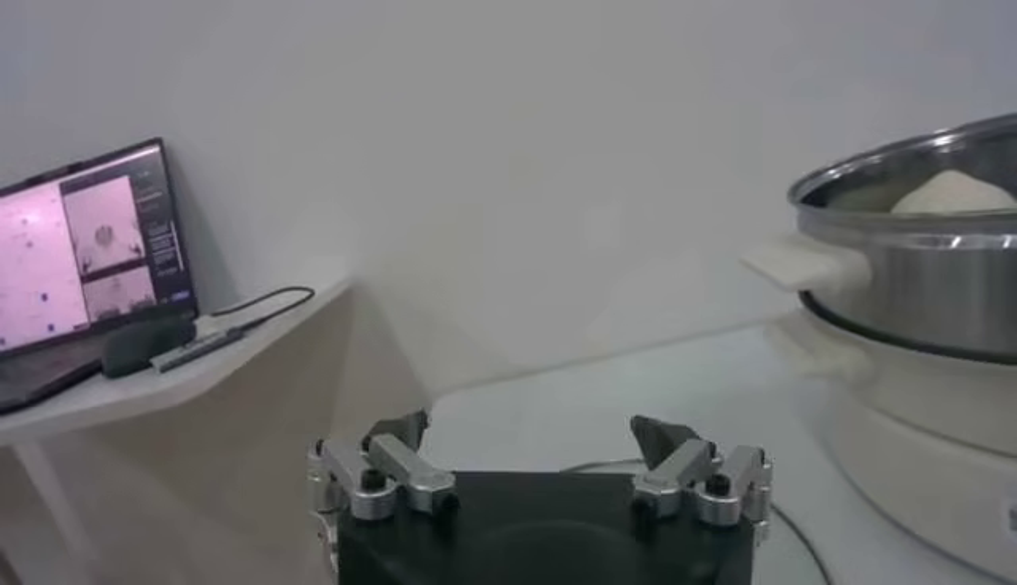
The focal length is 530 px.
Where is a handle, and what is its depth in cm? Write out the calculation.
Location: (806, 264)
Edge pixels: (744, 263), (868, 263)
Apparent span = 868 - 744 = 124 px
True span: about 7.6 cm
Distance = focal length * true span / apparent span = 530 * 7.6 / 124 = 32.5 cm
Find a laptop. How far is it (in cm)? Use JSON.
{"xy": [92, 258], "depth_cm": 75.8}
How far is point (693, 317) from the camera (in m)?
0.692
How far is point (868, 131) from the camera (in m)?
0.606
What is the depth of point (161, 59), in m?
0.724
